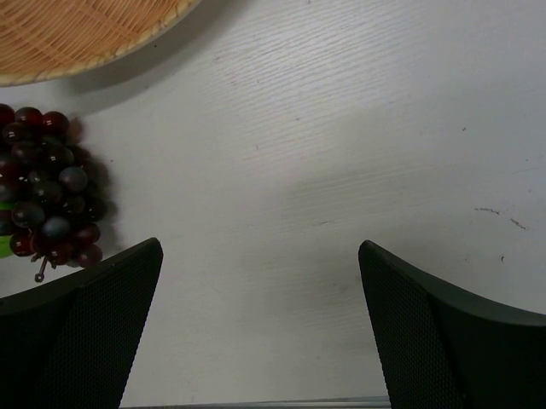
- In image terms, is the fruit bowl near (x=52, y=38) left of the end effector?
= Yep
- Give the along-axis distance from the fingertip plane to the fruit bowl near (x=52, y=38). (Unit: centimeters) Round it. Number only.
= 17
